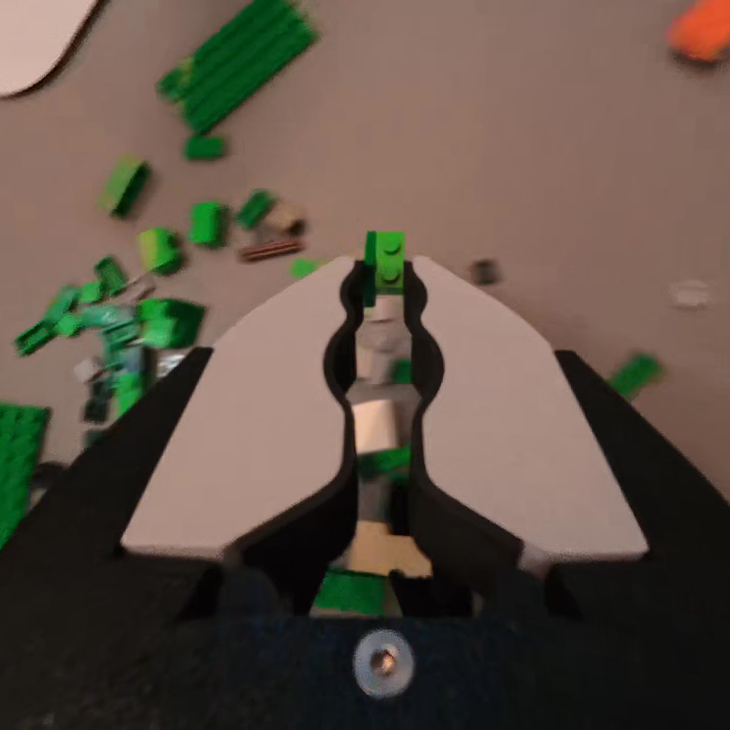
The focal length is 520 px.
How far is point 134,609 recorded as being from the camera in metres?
0.062

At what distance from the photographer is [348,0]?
196 mm

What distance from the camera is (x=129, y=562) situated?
0.066 metres

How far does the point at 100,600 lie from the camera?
62 mm

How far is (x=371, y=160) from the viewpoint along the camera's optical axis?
0.192 metres

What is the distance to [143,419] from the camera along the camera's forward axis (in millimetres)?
83

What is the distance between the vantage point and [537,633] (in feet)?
0.181

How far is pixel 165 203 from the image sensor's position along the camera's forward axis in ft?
0.683

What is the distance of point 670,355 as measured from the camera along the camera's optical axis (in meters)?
0.169

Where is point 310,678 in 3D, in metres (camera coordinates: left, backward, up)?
(0.005, -0.053, -0.028)
